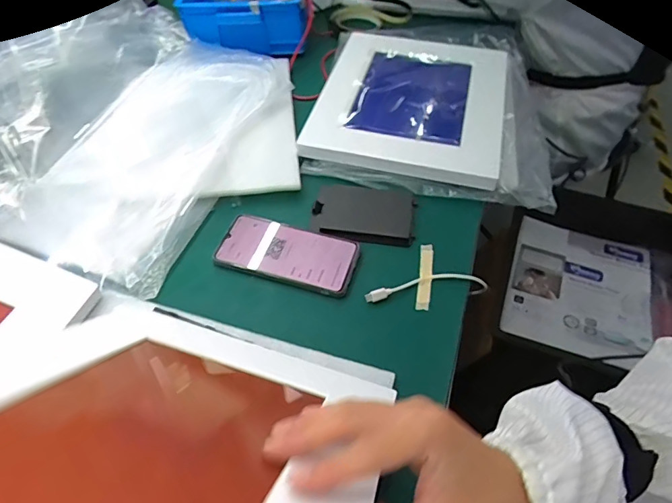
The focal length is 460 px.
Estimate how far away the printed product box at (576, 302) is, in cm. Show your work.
Edges: (509, 276), (651, 316)
True size parallel to the image plane ≈ 30.6 cm
Size in pixels = √((651 − 509)² + (316 − 276)²) = 148 px
Distance from the camera = focal length × true size ÷ size in pixels = 460 × 30.6 ÷ 148 = 95.1 cm
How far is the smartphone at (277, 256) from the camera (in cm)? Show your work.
Edges: (224, 237), (353, 272)
True size parallel to the image plane ≈ 14.5 cm
Size in pixels = √((353 − 224)² + (272 − 237)²) = 134 px
Distance from the camera = focal length × true size ÷ size in pixels = 460 × 14.5 ÷ 134 = 49.8 cm
